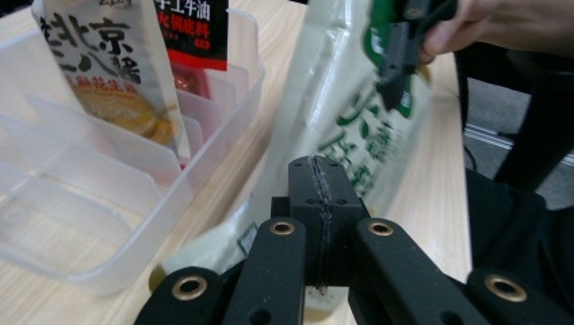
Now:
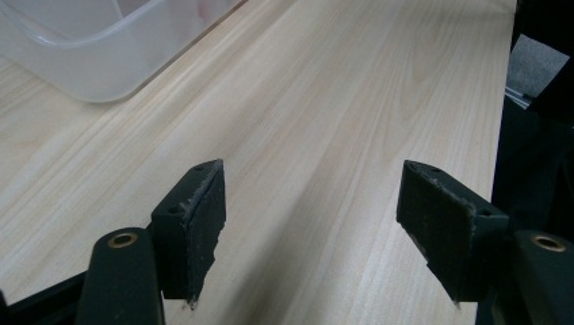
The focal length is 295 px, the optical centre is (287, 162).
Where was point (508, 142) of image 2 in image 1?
[486, 224]
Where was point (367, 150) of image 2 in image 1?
hidden
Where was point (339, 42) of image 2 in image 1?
hidden
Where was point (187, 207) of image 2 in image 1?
on the gripper
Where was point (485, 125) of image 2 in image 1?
[457, 232]
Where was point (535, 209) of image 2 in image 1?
hidden
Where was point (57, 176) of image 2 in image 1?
out of view
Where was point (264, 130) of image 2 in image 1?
hidden
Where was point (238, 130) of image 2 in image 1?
hidden
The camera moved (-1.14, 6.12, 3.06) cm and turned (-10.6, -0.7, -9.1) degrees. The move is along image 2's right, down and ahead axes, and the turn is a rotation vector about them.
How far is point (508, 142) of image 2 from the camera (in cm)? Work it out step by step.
Same point in image 1: (486, 224)
Lens distortion: small
With the camera's turn undone = (486, 224) rotated by (10.6, 0.7, 9.1) degrees = (477, 199)
Parallax in y = 199 − 142 = 57 px
Pixels from centre = 199 − 162 = 37 px
Depth = (focal length × move down − pixels from centre × move ahead) ÷ parallax = (295 × 6.12 − 37 × 3.06) ÷ 57 = (1805.4 − 113.22) ÷ 57 = 1692.18 ÷ 57 = 29.7 cm
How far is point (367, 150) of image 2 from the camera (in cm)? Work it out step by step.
Same point in image 1: hidden, so can't triangulate
Depth ≈ 18.6 cm
